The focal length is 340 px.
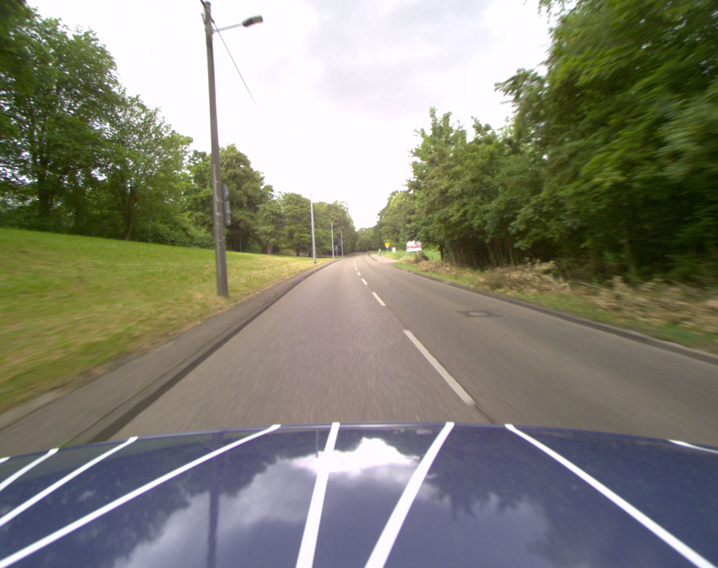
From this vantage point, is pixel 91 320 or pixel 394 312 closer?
pixel 91 320

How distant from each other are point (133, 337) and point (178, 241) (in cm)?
3357

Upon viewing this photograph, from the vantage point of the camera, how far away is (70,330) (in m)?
5.49

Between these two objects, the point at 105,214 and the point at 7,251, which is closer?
the point at 7,251

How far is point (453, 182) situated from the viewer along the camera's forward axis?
17.0 m

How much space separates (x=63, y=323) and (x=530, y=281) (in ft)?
37.0

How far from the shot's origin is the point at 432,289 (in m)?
13.7

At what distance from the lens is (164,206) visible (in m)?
29.9

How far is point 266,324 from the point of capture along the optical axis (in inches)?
313

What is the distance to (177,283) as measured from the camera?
38.4ft

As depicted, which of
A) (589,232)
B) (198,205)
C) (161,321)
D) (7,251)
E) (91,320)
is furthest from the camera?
(198,205)

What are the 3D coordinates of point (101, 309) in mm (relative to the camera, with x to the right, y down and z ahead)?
(-5715, 547, 7117)

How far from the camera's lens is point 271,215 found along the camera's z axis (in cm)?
4891

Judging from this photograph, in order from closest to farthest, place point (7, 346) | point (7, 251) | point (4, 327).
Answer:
point (7, 346), point (4, 327), point (7, 251)

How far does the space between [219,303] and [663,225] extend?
1130cm

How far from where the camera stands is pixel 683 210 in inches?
308

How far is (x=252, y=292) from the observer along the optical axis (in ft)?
43.0

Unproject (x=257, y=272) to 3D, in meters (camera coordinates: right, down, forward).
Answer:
(-6.17, -0.72, 19.73)

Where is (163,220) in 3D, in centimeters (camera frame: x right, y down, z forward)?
(-2169, -692, 3519)

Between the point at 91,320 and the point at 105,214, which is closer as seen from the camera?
the point at 91,320

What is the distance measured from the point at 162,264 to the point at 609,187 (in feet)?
52.3

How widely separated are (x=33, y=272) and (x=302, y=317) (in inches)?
276

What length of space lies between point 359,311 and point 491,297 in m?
4.24
